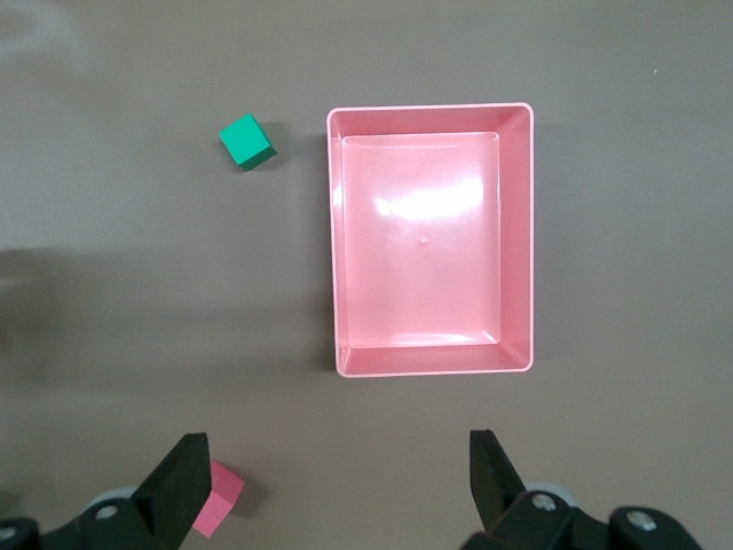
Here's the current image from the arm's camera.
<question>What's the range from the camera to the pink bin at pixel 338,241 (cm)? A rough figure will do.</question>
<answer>58 centimetres</answer>
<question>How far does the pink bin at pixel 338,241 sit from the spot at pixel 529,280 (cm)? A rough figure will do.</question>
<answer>25 centimetres</answer>
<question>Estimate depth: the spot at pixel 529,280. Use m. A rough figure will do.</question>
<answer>0.54 metres</answer>
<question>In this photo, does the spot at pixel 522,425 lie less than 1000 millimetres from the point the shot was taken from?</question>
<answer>yes</answer>
